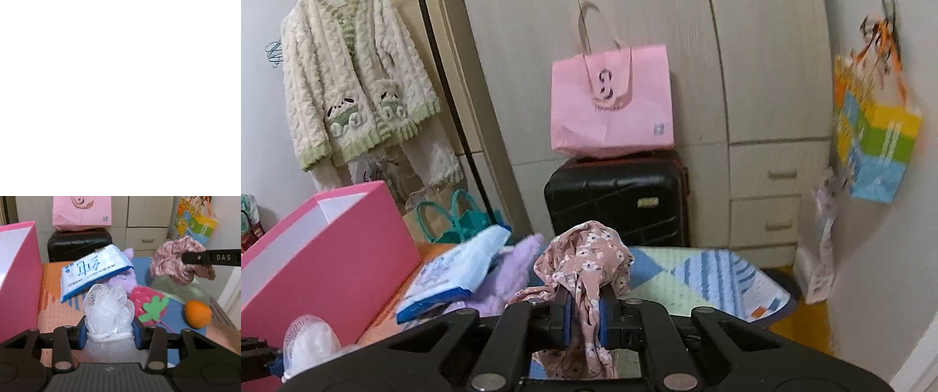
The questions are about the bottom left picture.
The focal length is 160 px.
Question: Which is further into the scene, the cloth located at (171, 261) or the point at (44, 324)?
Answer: the cloth located at (171, 261)

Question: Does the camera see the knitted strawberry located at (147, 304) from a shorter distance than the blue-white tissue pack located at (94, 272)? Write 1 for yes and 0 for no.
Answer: 1

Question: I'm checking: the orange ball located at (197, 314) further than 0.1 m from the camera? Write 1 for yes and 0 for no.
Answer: 1

